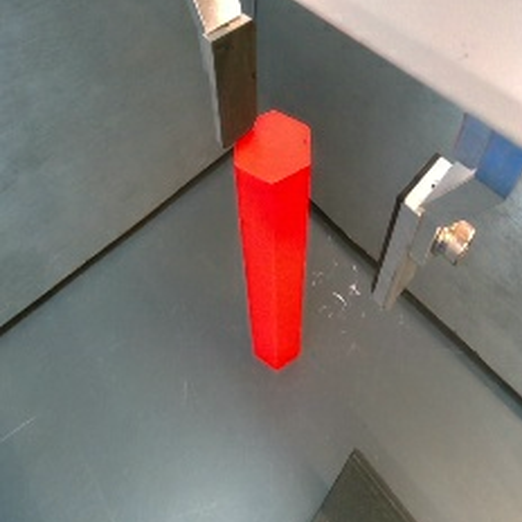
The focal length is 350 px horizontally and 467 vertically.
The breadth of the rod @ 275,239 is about 3.6 cm.
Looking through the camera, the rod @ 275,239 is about 18.0 cm away.
